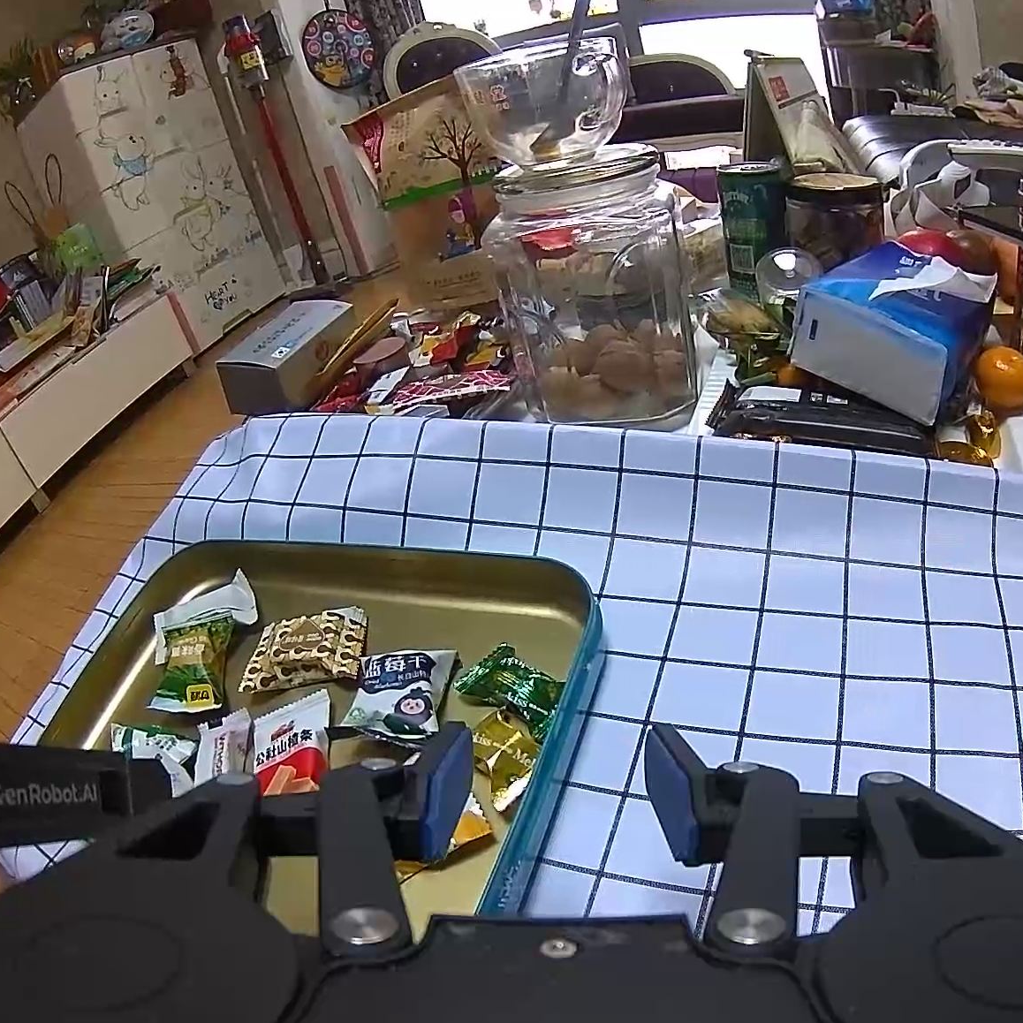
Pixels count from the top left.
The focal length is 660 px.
- Horizontal position check: is the blueberry snack packet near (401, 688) right or left of the dark grid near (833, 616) in the image?
a: left
b: right
- a: left
- The gripper's maximum opening is 20 millimeters. Is the blueberry snack packet narrow enough to go between the fingers?
a: No
b: Yes
- a: No
